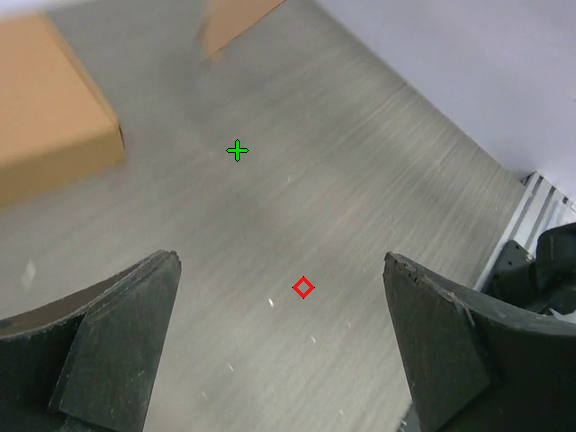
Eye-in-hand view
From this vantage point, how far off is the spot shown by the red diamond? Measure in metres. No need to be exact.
0.42
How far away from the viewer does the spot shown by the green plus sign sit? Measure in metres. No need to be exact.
0.48
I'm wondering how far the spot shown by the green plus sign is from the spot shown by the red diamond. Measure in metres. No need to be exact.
0.20
